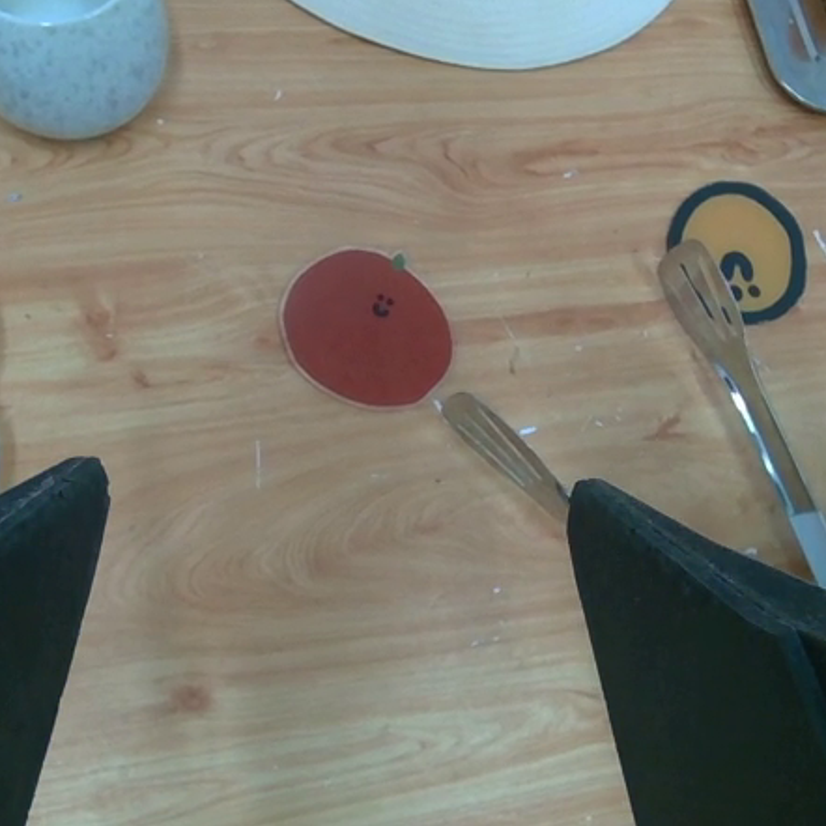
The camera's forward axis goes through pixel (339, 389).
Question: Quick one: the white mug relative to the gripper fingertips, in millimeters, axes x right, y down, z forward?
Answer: (-112, -164, 171)

